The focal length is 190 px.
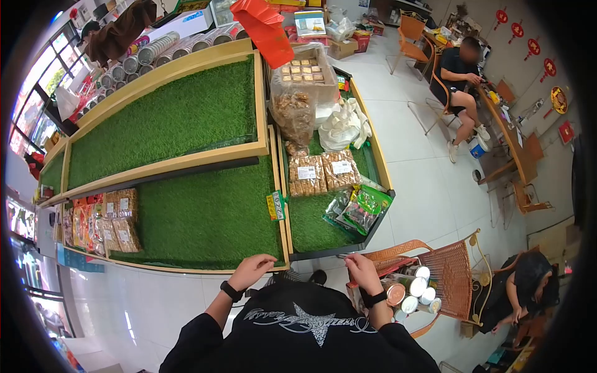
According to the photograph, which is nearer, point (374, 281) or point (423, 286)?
point (374, 281)

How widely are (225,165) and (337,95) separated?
30.48 inches

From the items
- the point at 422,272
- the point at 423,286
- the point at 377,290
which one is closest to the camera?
the point at 377,290

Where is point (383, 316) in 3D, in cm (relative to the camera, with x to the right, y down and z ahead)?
(21.0, 32.5, 34.4)

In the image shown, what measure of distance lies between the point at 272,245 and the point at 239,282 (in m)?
0.384

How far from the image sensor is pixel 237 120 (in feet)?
1.535

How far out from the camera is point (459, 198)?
1472mm

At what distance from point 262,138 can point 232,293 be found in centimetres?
37.0

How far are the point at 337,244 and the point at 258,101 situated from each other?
0.680 meters

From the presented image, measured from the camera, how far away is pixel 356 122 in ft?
3.067

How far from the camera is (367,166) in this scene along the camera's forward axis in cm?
96.3

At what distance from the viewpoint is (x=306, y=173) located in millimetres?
881

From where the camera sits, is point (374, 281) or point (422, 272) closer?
point (374, 281)

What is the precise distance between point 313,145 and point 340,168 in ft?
0.706

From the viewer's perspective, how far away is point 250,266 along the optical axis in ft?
1.381

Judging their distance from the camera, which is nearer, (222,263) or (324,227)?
(222,263)

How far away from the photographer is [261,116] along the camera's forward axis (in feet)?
1.401

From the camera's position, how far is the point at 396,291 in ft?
1.922

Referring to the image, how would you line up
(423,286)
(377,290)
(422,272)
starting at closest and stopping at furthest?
(377,290) → (423,286) → (422,272)

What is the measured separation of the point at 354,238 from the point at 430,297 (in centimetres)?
48.8

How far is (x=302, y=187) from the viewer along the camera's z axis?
0.859 m

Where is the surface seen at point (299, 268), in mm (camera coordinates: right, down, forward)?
(23, 642, 1318)

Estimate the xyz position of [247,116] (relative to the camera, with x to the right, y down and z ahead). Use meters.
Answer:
(-0.130, -0.173, 0.470)
